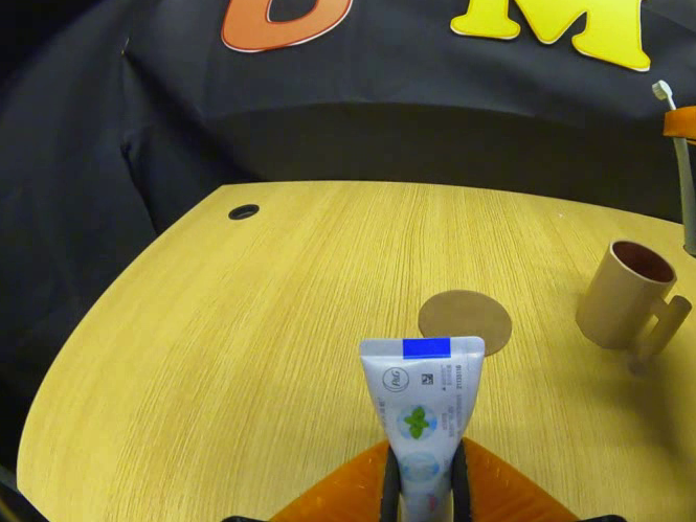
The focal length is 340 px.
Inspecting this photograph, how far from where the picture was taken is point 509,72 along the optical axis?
1.388ft

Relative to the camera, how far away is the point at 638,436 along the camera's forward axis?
6.54 inches

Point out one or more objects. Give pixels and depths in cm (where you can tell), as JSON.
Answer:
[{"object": "cup", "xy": [625, 296], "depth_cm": 21.3}, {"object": "toothpaste", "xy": [422, 420], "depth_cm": 10.6}, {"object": "round coaster", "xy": [465, 320], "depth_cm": 32.0}, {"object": "desk", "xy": [204, 367], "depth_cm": 31.1}, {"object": "toothbrush", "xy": [686, 179]}]

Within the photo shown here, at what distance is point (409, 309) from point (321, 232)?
8.17 inches

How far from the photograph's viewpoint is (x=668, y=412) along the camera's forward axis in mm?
173

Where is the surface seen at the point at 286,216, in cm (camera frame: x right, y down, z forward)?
(-10.5, -8.6, 55.2)

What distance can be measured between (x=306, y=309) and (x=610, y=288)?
312 millimetres

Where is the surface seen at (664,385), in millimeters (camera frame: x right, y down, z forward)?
(309, 130, 198)

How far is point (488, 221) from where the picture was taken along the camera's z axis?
1.556 ft

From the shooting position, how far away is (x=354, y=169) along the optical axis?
0.61m

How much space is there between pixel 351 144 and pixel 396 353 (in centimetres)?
53.4

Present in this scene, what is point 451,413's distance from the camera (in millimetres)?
104

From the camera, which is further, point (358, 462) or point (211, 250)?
point (211, 250)

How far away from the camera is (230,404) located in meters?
0.27

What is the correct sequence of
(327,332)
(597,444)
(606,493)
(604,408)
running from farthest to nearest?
1. (327,332)
2. (604,408)
3. (597,444)
4. (606,493)

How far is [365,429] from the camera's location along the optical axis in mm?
238

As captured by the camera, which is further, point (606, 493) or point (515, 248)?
point (515, 248)

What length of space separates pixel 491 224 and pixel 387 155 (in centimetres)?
23.4
